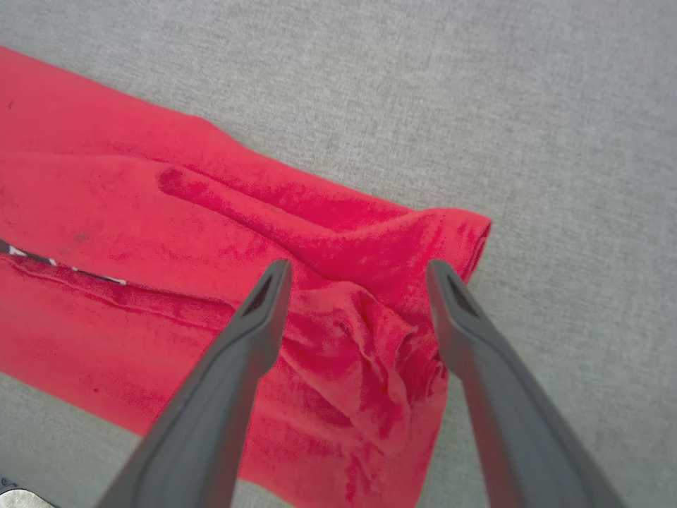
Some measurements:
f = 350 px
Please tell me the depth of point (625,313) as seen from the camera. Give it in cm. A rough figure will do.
14 centimetres
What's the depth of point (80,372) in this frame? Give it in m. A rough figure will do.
0.16 metres
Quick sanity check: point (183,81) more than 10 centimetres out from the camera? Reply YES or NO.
YES
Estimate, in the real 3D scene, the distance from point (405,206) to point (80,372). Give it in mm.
163 millimetres
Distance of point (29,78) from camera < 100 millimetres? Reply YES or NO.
NO
